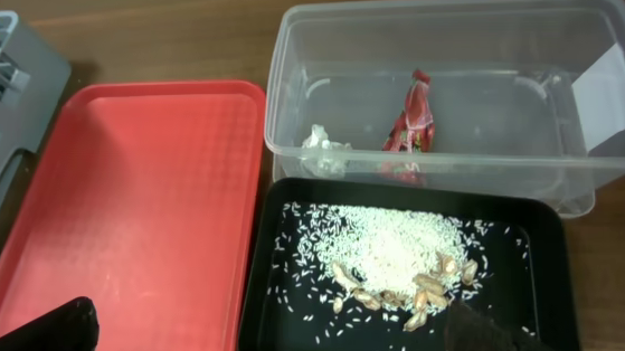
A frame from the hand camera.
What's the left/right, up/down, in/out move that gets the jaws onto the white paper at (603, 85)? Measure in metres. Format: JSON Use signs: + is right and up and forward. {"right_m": 0.310, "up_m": 0.015, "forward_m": 0.275}
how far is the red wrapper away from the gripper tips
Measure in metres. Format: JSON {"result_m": 0.355}
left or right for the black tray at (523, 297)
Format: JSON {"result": "right"}
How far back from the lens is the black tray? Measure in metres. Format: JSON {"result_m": 0.328}
